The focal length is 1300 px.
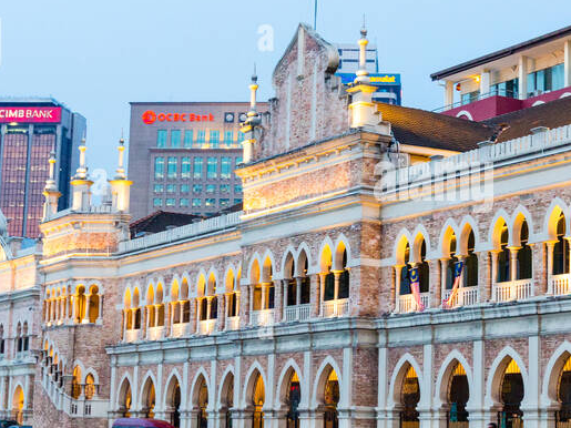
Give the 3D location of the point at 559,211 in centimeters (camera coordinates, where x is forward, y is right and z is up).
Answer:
(3832, 819, 9)

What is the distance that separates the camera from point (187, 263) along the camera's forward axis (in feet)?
195

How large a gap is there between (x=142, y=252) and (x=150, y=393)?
6.78m

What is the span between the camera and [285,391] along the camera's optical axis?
50029 mm

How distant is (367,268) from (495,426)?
17883 millimetres

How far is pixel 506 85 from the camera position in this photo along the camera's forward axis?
73.6 meters

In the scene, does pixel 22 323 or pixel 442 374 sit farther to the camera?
pixel 22 323

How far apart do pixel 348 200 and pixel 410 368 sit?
650 centimetres

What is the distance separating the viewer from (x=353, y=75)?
53350mm

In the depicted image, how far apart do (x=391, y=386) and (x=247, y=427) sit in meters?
10.2

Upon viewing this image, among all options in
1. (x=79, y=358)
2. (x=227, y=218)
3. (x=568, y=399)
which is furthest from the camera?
(x=79, y=358)

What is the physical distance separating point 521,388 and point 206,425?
19.8m

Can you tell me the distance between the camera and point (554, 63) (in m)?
69.8

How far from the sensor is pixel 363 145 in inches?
1816

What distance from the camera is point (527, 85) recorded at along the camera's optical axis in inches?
2815

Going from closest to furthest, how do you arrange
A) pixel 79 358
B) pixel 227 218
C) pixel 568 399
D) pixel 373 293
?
pixel 568 399
pixel 373 293
pixel 227 218
pixel 79 358

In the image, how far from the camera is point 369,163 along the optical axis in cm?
4624

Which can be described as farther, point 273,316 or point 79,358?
point 79,358

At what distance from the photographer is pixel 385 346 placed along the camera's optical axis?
147ft

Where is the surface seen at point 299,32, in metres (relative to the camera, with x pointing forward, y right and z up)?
(50.64, 0.58, 7.02)

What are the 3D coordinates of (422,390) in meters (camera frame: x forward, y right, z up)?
(42.45, 4.51, -5.83)

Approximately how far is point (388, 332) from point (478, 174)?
6.74 meters
